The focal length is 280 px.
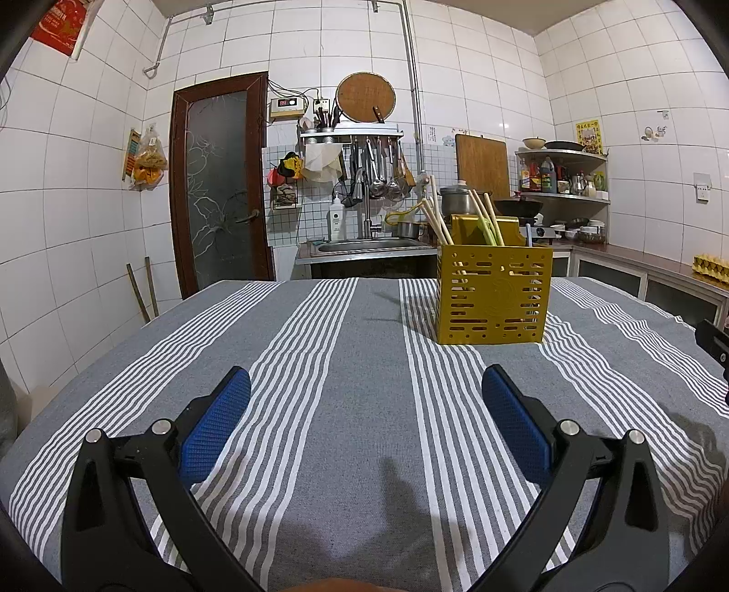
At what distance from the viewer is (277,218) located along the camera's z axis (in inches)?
60.94

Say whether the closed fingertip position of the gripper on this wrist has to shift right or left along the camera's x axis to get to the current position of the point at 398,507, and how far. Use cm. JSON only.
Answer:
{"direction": "right", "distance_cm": 2.2}

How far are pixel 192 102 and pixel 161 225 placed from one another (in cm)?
82.1

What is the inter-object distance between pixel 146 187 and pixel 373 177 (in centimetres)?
144.4

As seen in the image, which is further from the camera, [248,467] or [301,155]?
[301,155]

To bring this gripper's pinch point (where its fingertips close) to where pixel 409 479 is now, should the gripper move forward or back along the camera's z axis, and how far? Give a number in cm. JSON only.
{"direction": "forward", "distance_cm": 2.8}

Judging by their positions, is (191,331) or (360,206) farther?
(360,206)

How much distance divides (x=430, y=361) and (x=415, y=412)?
0.303 ft

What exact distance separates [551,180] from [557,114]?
782 mm

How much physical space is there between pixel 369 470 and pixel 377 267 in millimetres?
1056

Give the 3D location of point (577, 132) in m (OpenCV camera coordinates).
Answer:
(1.704, -1.264, 1.484)

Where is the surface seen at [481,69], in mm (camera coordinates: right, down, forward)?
(884, -1671, 1489)

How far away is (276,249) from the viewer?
1.59m

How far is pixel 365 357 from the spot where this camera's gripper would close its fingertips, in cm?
20.3

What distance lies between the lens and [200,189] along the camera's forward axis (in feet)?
4.66

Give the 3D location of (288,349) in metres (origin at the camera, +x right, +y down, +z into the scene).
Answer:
(-0.098, 0.075, 0.349)

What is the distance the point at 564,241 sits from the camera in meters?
1.44

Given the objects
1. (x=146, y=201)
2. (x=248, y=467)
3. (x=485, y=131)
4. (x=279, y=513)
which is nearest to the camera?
(x=279, y=513)

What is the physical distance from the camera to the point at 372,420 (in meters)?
0.22

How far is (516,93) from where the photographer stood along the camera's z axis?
1582 millimetres

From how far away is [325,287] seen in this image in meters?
0.61

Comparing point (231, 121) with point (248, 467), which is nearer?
point (248, 467)

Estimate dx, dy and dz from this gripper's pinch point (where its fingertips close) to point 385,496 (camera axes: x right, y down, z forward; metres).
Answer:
(0.014, 0.098, 0.016)

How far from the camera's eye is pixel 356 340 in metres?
0.37

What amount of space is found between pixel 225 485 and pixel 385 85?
1924 mm

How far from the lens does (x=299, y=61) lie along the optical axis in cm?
128.9

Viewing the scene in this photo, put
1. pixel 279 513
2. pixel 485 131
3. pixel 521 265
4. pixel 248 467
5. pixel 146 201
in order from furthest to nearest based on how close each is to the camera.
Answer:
pixel 485 131
pixel 146 201
pixel 521 265
pixel 248 467
pixel 279 513
